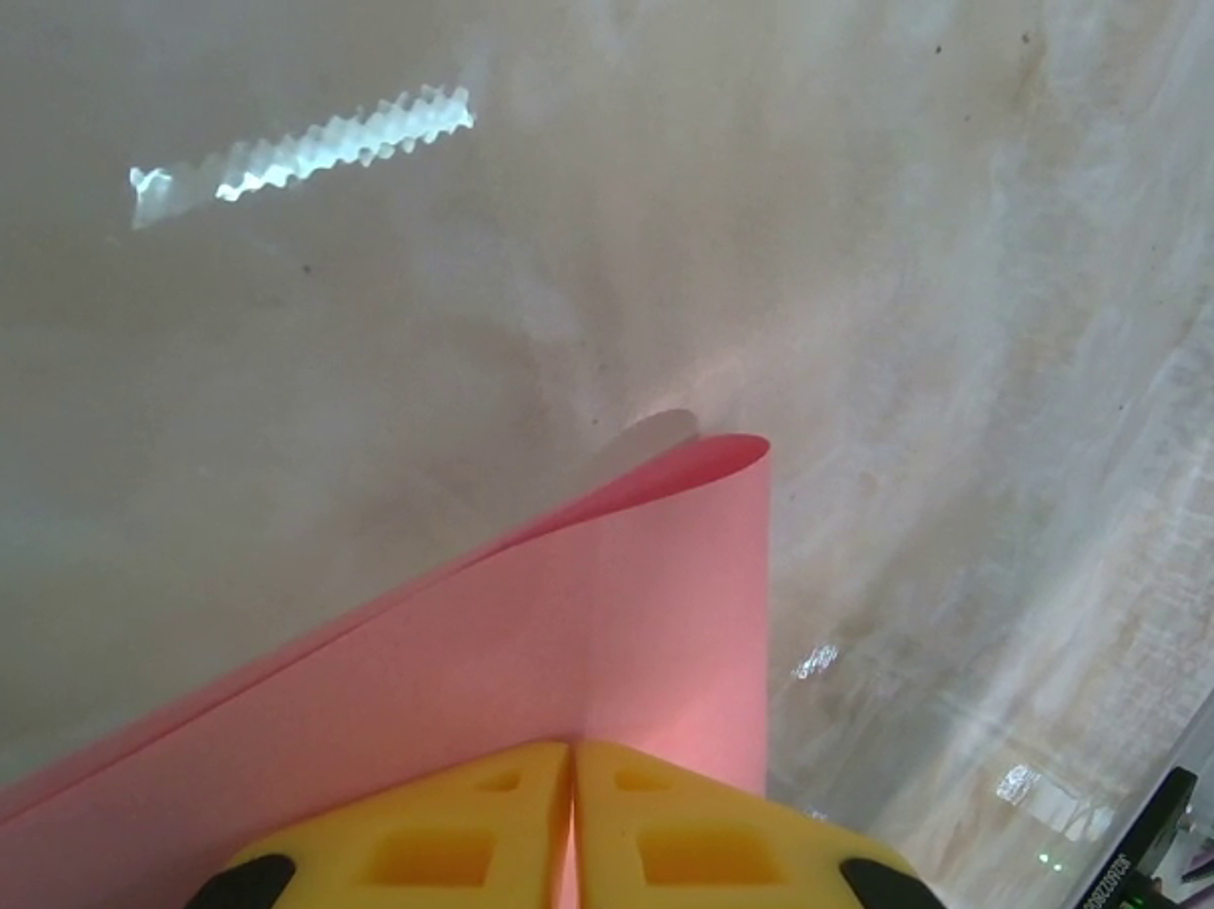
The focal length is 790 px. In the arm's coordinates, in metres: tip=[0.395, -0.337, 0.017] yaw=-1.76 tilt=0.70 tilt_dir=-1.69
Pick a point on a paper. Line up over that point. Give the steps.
Paper: at (633, 623)
Spot straight below the gripper: (565, 776)
Error right in the image ≈ 0.009 m
Error up in the image ≈ 0.019 m
Image right, in the arm's axes = (cos(yaw), sin(yaw)) = (cos(-1.76), sin(-1.76)) = (-0.188, -0.982)
Image up, in the arm's axes = (-sin(yaw), cos(yaw)) = (0.982, -0.188)
Move = error right × image right + error up × image up = 0.009 × (-0.188, -0.982) + 0.019 × (0.982, -0.188) = (0.017, -0.012) m
Goal = tip + move = (0.395, -0.337) + (0.017, -0.012) = (0.412, -0.349) m
Distance to move = √(0.017² + (-0.012)²) = 0.021 m
Already lined up (within 0.02 m)? 0.021 ≥ 0.02, so no
